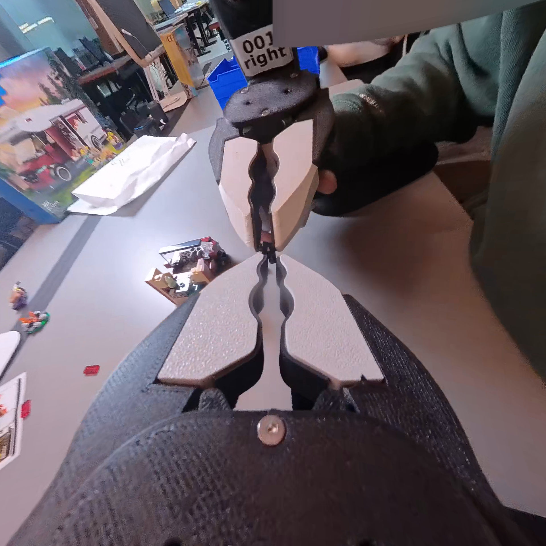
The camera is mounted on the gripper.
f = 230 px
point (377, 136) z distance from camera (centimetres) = 25.9
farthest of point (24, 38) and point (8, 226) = point (24, 38)
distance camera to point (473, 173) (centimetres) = 35.3
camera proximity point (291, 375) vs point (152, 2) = point (291, 375)
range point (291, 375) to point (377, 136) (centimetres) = 28.7
